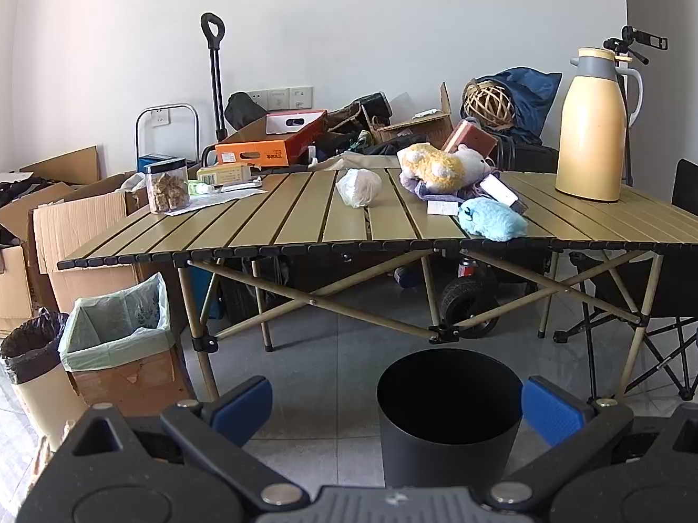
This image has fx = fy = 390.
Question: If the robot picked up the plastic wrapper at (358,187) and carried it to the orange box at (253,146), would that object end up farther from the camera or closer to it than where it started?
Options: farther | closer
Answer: farther

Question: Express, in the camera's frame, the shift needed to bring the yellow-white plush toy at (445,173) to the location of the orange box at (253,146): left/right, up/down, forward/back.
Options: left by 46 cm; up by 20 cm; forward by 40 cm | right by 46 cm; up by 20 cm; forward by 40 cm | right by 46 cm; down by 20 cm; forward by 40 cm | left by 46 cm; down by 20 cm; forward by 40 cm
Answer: left by 46 cm; up by 20 cm; forward by 40 cm

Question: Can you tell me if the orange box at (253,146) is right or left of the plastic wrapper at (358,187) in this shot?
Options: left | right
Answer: left

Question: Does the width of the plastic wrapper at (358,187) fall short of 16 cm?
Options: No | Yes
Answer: Yes

